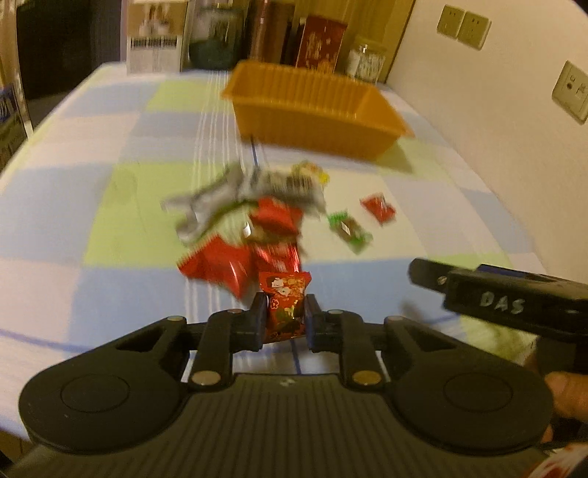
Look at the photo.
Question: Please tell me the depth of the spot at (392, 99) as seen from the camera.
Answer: Roughly 64.8 centimeters from the viewpoint.

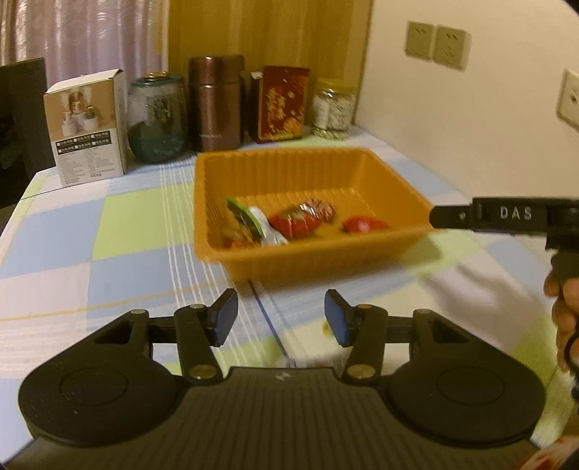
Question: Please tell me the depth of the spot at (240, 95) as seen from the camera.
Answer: Roughly 47.3 centimeters from the viewpoint.

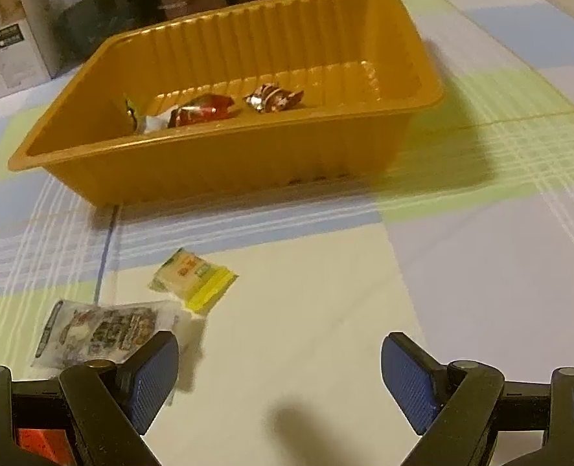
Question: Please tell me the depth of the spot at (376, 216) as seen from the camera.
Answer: Roughly 27.0 centimeters from the viewpoint.

